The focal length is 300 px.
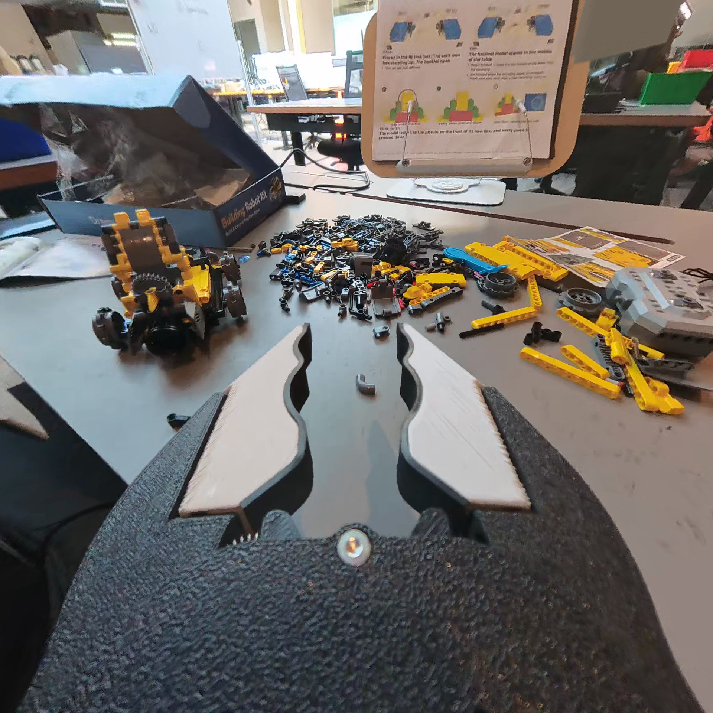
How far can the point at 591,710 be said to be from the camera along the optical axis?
0.120 feet

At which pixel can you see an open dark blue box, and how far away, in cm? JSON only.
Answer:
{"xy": [166, 162], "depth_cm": 49.2}

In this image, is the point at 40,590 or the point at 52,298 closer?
the point at 40,590

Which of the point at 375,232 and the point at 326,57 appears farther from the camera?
the point at 326,57

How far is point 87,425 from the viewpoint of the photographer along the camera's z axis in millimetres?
226

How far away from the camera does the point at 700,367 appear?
0.245 meters

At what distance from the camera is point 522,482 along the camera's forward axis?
67 mm

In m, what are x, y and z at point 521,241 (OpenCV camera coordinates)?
(0.215, -0.149, 0.388)

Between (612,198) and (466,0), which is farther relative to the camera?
(612,198)

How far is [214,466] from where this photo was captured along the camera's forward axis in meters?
0.069

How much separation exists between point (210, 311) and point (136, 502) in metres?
0.255

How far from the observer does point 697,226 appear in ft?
1.478

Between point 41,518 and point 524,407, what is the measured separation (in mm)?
422

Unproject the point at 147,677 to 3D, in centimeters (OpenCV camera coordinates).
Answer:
(-2.7, 4.1, 3.8)

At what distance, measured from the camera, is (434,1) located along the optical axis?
45.1 centimetres

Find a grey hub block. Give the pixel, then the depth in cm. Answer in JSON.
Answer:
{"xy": [663, 308], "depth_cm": 24.8}

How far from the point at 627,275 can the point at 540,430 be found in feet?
0.664

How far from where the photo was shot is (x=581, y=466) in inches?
7.43

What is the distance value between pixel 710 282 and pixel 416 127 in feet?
1.459

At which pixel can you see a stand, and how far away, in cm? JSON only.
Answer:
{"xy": [463, 85], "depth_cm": 47.0}
